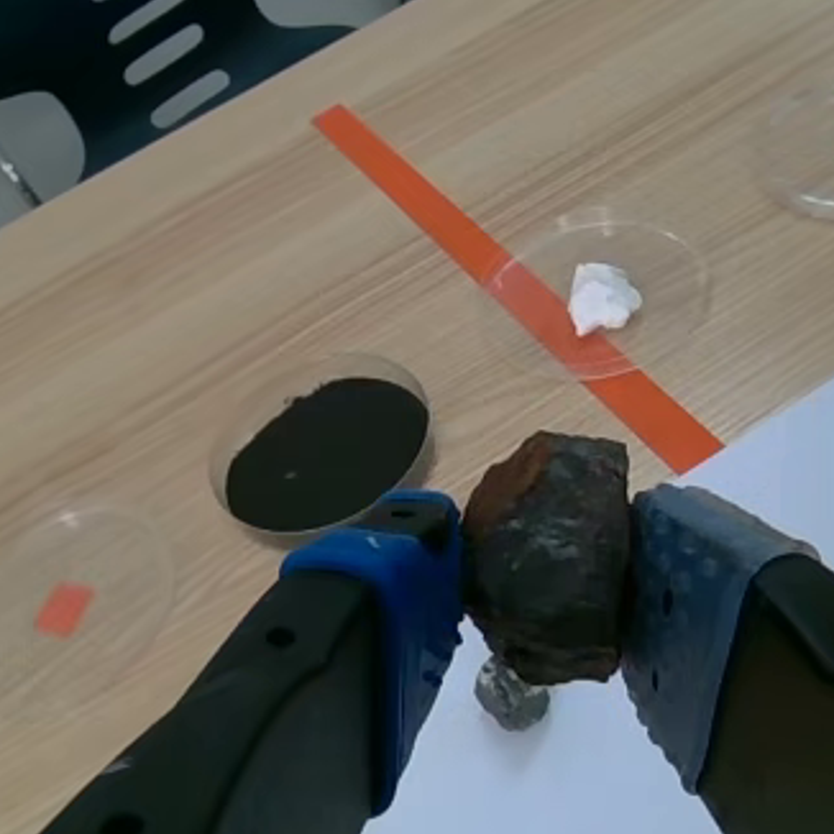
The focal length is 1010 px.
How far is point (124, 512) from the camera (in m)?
0.400
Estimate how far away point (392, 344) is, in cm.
41.9
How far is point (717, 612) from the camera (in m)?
0.118
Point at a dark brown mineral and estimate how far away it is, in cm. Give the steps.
Pixel: (551, 541)
Opposite edges: (548, 433), (548, 684)
Apparent size = 684 - 433 = 251 px
Real size ≈ 3.6 cm
Distance = focal length × real size / apparent size = 1010 × 3.6 / 251 = 14.5 cm
